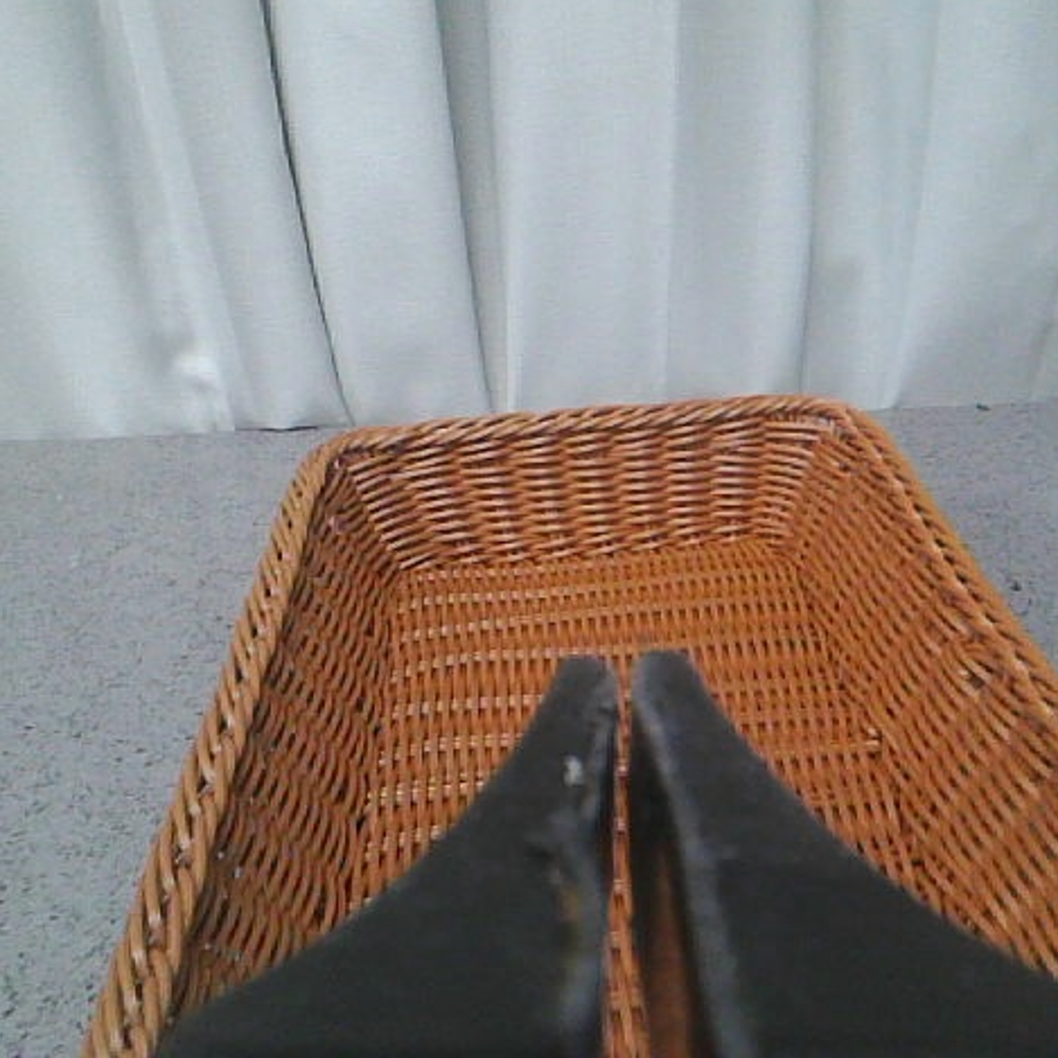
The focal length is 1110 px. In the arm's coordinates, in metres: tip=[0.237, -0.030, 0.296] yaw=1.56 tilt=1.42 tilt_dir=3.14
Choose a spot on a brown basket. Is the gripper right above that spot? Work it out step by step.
Brown basket: at (761, 538)
Spot straight below the gripper: below the image
Gap right in the image: about 0.069 m
Gap up in the image: about 0.328 m
Image right, in the arm's axes = (cos(yaw), sin(yaw)) = (cos(1.56), sin(1.56)) = (0.011, 1.000)
Image up, in the arm's axes = (-sin(yaw), cos(yaw)) = (-1.000, 0.011)
Move = gap right * image right + gap up * image up = 0.069 * (0.011, 1.000) + 0.328 * (-1.000, 0.011) = (-0.327, 0.073) m
Goal = tip + move = (0.237, -0.030) + (-0.327, 0.073) = (-0.090, 0.043) m
Length of the move = sqrt((-0.327)^2 + 0.073^2) = 0.335 m
Lined up (within 0.02 m)? 0.335 >= 0.02, so no
